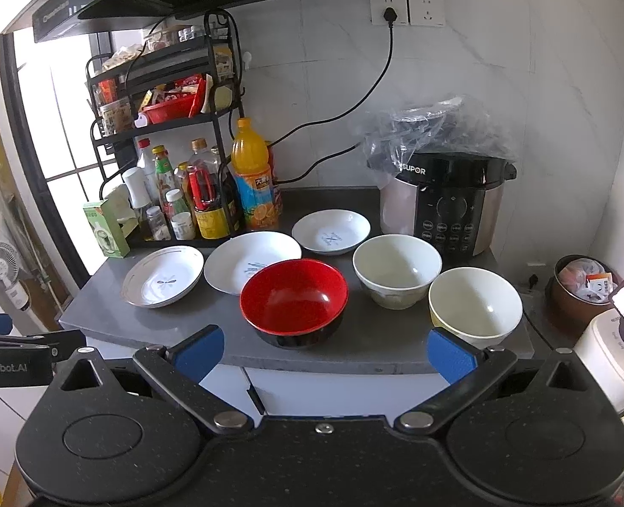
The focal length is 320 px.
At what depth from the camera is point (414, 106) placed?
689mm

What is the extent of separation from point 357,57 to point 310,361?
0.659m

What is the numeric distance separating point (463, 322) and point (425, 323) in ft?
0.219

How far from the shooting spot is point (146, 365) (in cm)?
7.4

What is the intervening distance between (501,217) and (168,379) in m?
0.993

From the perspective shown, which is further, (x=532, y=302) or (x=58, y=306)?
(x=58, y=306)

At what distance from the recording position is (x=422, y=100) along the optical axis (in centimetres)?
67.6

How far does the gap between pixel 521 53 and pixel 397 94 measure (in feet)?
1.186

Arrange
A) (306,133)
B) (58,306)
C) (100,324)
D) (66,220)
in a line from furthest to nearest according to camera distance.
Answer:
1. (58,306)
2. (66,220)
3. (306,133)
4. (100,324)

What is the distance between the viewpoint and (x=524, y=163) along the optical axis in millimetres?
720

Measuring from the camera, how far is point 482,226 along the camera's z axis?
54.1cm

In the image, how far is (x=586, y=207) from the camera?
2.457 feet

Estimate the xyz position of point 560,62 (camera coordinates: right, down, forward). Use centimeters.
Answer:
(65.0, -51.1, 51.8)

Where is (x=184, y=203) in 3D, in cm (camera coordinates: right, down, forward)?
(-32.4, -12.6, 74.5)

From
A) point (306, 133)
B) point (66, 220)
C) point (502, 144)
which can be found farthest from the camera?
point (66, 220)

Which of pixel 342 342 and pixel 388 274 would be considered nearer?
pixel 342 342

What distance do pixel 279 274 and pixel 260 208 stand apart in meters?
0.229

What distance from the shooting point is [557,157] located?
681 millimetres

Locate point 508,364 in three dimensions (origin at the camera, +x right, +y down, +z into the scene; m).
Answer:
(0.054, 0.031, 0.071)

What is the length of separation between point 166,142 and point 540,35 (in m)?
1.084

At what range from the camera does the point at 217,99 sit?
0.618 meters

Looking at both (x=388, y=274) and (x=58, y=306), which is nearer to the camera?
(x=388, y=274)

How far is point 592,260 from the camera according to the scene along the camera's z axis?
2.273 feet
